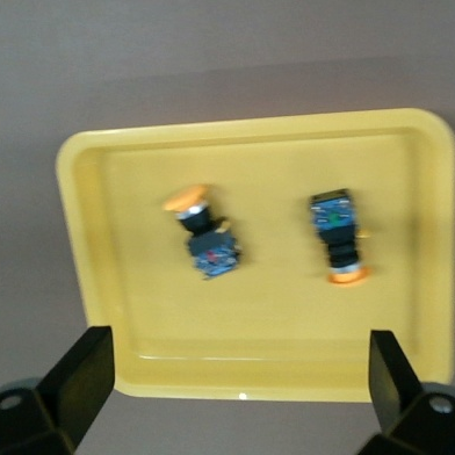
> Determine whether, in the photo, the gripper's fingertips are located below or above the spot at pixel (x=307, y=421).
Above
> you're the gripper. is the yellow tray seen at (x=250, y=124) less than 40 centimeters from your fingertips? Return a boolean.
True
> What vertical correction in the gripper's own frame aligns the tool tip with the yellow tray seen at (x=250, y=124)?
Up 7.9 centimeters
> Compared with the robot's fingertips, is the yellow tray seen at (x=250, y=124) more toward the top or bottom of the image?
Top
